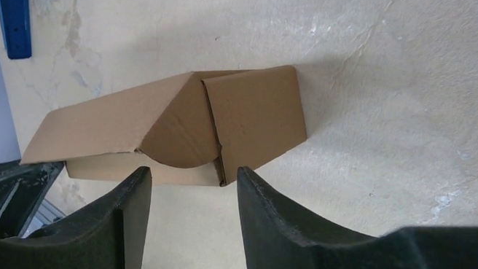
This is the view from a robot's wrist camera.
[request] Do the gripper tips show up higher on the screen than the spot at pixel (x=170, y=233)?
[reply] yes
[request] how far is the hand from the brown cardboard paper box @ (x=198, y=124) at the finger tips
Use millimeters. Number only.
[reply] 23
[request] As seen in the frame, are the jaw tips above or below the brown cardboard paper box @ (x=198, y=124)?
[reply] below
